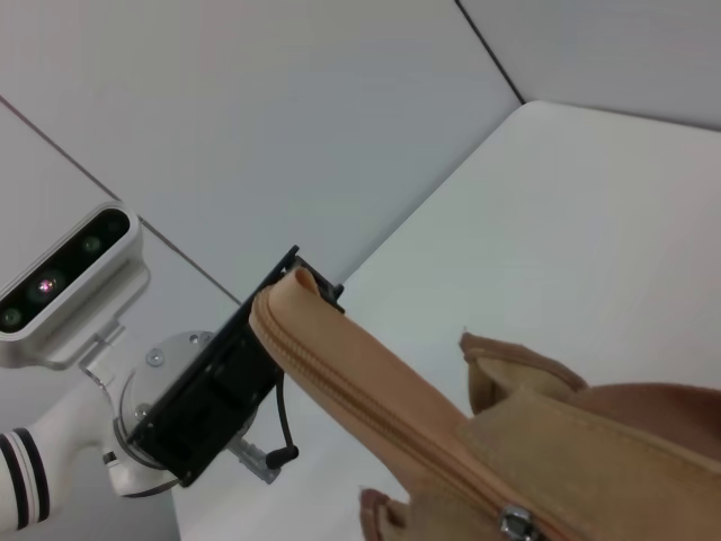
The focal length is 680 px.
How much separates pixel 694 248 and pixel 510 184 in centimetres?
23.0

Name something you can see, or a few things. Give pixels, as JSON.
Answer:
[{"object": "zipper", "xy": [372, 410]}]

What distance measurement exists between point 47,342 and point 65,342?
0.010 m

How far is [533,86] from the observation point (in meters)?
0.730

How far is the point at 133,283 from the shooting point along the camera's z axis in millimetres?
331

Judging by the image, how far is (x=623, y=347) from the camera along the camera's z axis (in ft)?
1.531

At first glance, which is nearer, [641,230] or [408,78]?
[641,230]

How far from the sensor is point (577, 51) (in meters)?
0.618

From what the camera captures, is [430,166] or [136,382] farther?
[430,166]

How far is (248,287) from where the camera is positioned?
76.9 centimetres

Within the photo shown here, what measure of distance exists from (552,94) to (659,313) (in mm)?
325

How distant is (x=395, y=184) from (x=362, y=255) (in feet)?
0.300

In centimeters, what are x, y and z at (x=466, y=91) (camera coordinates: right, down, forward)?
(11.2, -20.4, 77.3)

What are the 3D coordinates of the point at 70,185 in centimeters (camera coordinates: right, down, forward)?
(-28.9, -8.5, 66.9)

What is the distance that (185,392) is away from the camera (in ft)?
0.797

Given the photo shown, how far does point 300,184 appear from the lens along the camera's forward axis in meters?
0.747

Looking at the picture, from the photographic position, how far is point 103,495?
31.39 inches

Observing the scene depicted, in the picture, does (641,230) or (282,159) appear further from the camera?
(282,159)
